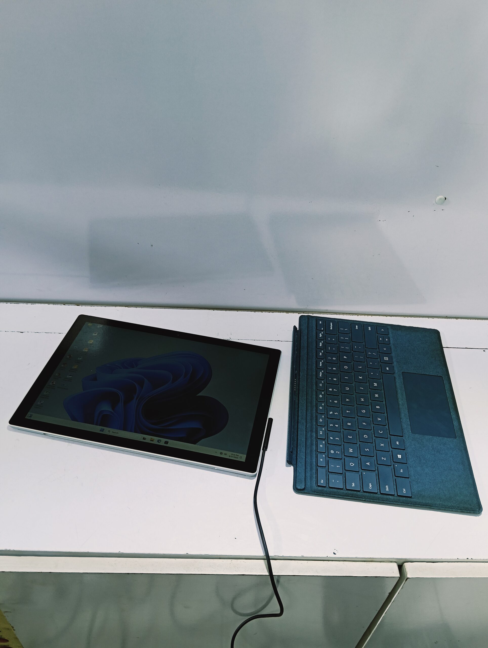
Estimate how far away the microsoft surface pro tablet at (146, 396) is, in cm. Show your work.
Opposite edges: (39, 374), (267, 420)
Physical size ≈ 29.5 cm
Apparent size = √((267 − 39)² + (420 − 374)²) = 233 px
Focal length ≈ 510 px
Depth = focal length × physical size / apparent size = 510 × 29.5 / 233 = 64.6 cm
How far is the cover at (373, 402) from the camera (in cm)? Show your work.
Opposite edges: (386, 324), (386, 505)
Physical size ≈ 23.3 cm
Apparent size = 505 − 324 = 181 px
Depth = focal length × physical size / apparent size = 510 × 23.3 / 181 = 65.7 cm
